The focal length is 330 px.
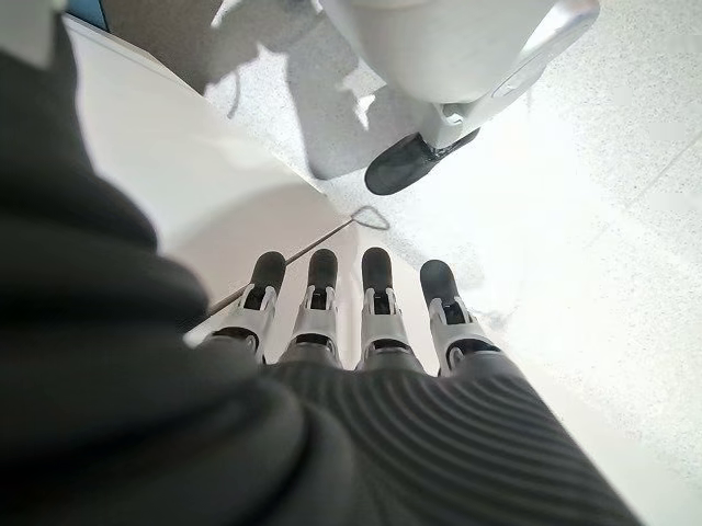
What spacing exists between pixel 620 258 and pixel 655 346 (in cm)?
14.4

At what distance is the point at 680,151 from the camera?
0.419 m

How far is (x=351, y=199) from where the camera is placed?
51.5 cm

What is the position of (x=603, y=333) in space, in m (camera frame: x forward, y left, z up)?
(0.483, -0.415, -0.099)

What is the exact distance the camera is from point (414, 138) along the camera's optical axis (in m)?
0.457

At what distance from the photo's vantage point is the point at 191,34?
0.508m

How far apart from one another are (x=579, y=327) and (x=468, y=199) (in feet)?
0.830

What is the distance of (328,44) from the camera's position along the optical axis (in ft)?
1.565

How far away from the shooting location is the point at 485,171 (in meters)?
0.478

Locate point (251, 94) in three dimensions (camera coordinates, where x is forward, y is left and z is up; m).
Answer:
(0.508, 0.113, 0.269)

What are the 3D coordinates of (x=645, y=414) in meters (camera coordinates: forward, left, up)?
(0.483, -0.484, -0.223)

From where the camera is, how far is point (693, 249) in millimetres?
437

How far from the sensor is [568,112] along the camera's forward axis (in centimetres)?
44.3

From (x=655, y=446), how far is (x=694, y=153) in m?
0.430

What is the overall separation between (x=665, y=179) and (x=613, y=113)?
0.113 meters

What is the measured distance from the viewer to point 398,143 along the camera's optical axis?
473mm

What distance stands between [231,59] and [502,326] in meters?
0.591

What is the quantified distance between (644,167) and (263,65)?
1.822 feet
